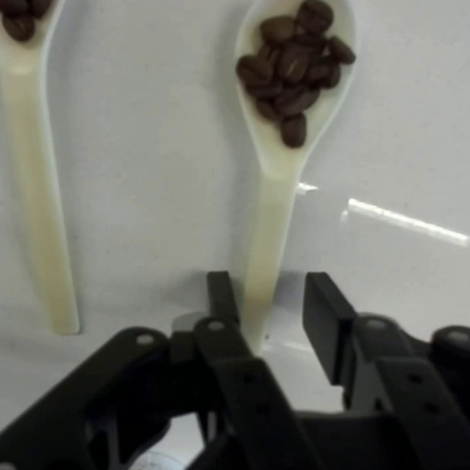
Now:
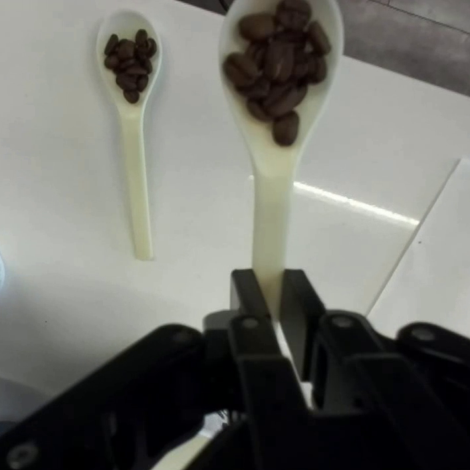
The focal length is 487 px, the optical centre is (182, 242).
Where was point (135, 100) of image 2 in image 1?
[27, 35]
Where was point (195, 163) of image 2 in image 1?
[153, 165]
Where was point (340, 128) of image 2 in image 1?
[421, 100]
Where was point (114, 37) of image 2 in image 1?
out of view
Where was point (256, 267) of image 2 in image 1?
moved
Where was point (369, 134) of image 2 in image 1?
out of view
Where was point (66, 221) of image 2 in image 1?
out of view
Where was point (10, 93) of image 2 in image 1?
out of view
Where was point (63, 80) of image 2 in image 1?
out of view
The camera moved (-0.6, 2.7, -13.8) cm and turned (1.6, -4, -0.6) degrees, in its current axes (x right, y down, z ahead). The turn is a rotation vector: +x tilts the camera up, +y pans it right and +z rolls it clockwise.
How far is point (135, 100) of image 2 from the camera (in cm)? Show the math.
Same point in image 1: (27, 35)
Lens distortion: small
With the camera's turn undone = (27, 35) rotated by (-1.6, 4, 0.6) degrees = (67, 53)
Disparity in x = 67 − 135 = -68 px
Pixels from centre = 67 − 182 = -115 px
Depth = (focal length × move right − pixels from centre × move ahead) / disparity = (487 × (-0.6) − (-115) × (-13.8)) / (-68) = (-292.2 − 1587) / (-68) = -1879.2 / (-68) = 27.6 cm
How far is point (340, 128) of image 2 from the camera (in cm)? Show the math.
Same point in image 1: (421, 100)
Lens distortion: small
With the camera's turn undone = (421, 100) rotated by (-1.6, 4, 0.6) degrees = (464, 112)
Disparity in x = 464 − 340 = 124 px
Pixels from centre = 464 − 182 = 282 px
Depth = (focal length × move right − pixels from centre × move ahead) / disparity = (487 × (-0.6) − 282 × (-13.8)) / 124 = (-292.2 − (-3891.6)) / 124 = 3599.4 / 124 = 29.0 cm
